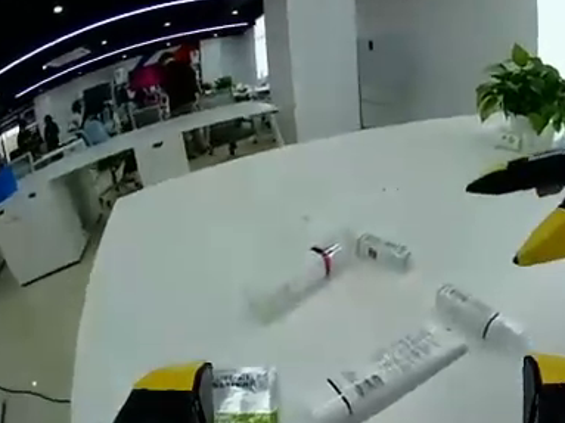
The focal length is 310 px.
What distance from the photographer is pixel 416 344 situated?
304mm

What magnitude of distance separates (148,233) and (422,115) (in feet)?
9.756

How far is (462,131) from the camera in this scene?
109.1 centimetres

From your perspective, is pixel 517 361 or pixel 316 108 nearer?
pixel 517 361

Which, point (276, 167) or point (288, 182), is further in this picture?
point (276, 167)

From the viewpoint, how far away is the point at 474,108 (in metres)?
2.281

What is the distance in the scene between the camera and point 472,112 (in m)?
2.314

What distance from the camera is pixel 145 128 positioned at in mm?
2940

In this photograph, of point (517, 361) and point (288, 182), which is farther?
point (288, 182)

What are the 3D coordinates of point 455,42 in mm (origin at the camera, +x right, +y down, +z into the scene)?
(1454, -1585, 2205)

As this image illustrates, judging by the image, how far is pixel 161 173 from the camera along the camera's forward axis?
221.1 cm

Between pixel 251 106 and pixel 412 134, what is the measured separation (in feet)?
6.489

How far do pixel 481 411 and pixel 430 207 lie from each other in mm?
441

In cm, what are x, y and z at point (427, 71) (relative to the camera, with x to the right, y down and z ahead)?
(135.2, -142.2, 262.5)

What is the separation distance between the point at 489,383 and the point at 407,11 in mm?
3394

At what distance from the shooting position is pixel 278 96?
2.940 m

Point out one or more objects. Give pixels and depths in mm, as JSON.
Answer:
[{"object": "white pillar", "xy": [310, 25], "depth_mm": 2397}, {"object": "white table", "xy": [173, 246], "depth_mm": 620}, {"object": "small pale container", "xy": [382, 249], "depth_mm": 444}, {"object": "short white tube", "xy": [480, 314], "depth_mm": 284}, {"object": "potted green plant", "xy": [527, 92], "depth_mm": 703}, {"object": "red cap", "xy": [326, 261], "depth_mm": 443}]

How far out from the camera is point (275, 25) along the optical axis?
2.580 metres
